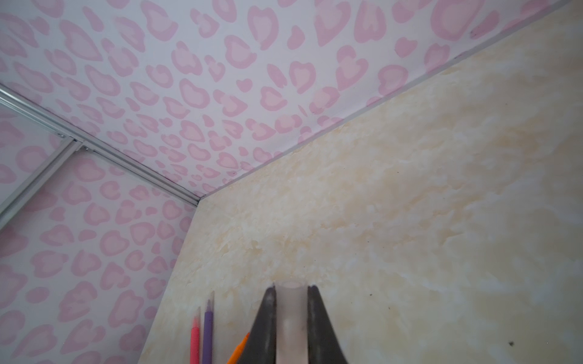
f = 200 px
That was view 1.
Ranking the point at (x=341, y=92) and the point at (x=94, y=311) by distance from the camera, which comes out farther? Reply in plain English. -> The more distant is the point at (x=94, y=311).
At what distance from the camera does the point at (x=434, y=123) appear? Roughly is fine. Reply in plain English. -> Roughly 0.32 m.
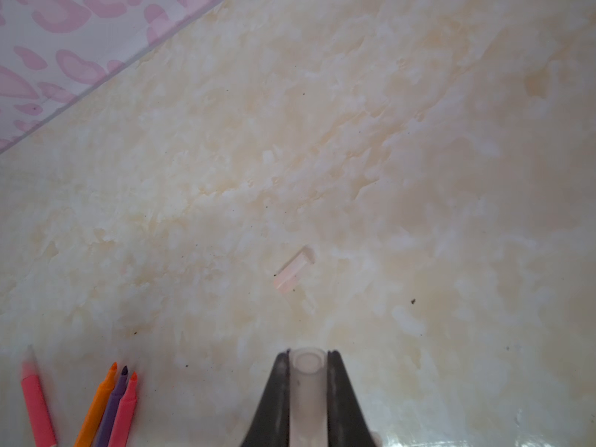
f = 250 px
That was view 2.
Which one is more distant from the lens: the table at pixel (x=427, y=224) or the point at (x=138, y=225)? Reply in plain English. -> I think the point at (x=138, y=225).
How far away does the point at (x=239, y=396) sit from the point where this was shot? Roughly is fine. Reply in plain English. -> Around 0.23 m.
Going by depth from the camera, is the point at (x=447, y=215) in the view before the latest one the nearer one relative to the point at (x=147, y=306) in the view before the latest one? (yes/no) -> Yes
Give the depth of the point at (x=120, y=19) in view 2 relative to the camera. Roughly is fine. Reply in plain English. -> It's roughly 0.36 m from the lens.
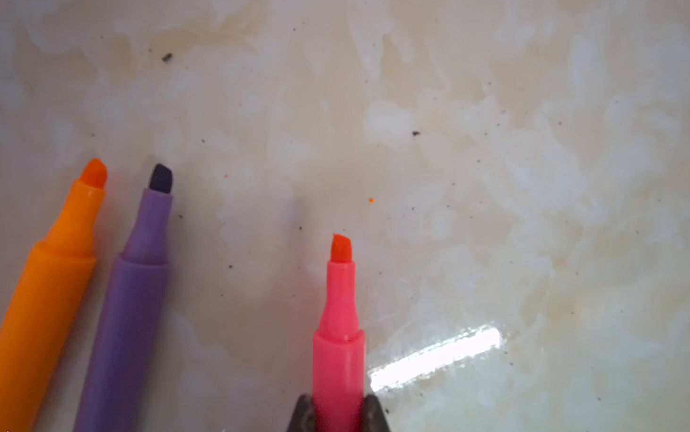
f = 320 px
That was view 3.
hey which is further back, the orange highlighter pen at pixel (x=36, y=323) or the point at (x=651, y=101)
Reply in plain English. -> The farther one is the point at (x=651, y=101).
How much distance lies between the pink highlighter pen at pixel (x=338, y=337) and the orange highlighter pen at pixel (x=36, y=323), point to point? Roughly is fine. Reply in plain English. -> Estimated: 0.08 m.
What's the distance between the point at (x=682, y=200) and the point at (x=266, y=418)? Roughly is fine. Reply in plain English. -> approx 0.18 m
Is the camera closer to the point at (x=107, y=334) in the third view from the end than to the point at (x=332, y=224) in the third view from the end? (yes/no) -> No
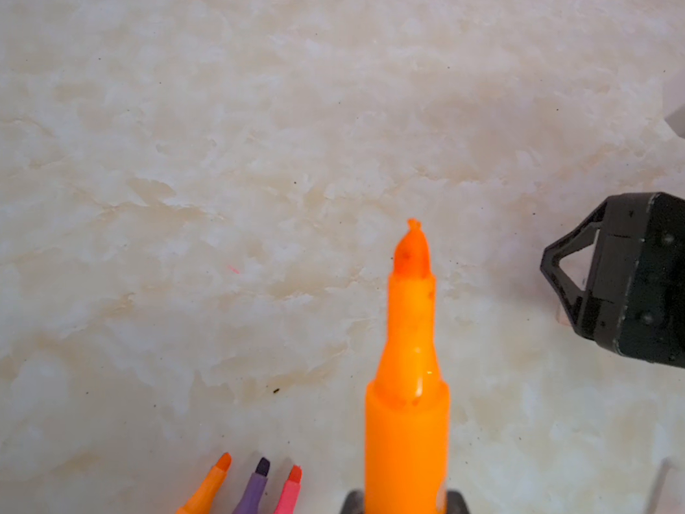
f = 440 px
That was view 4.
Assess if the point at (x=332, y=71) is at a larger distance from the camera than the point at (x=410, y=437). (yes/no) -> Yes
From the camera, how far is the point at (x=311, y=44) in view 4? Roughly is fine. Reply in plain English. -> 0.36 m, roughly.
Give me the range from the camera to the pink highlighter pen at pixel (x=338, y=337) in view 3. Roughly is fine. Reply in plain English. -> Roughly 0.08 m from the viewpoint.
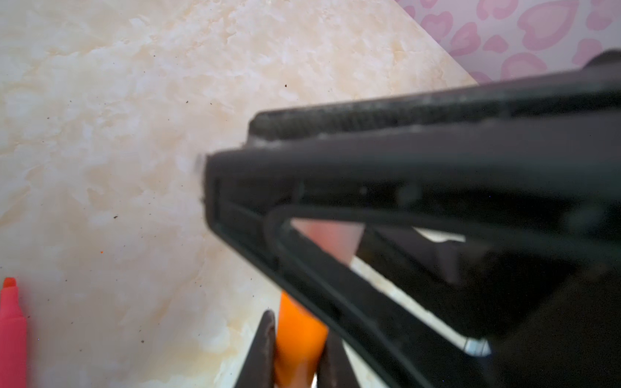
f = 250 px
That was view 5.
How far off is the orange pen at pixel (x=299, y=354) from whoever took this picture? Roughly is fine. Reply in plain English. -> It's roughly 0.07 m from the lens.
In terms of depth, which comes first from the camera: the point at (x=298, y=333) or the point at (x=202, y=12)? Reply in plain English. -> the point at (x=298, y=333)
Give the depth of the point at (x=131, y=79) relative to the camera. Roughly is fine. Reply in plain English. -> About 0.24 m from the camera.
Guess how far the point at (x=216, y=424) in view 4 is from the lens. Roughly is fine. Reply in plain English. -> The depth is 0.23 m.
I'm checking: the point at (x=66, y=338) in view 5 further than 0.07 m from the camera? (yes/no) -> Yes
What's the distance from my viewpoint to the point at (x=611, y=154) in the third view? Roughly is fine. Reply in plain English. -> Roughly 0.13 m from the viewpoint.
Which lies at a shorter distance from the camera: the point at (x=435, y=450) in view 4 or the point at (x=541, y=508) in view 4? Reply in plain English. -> That would be the point at (x=435, y=450) in view 4.
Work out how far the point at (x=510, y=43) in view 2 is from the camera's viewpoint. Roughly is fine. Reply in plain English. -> I'd estimate 0.19 m.
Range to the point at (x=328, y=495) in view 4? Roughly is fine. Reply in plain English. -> Approximately 0.22 m.
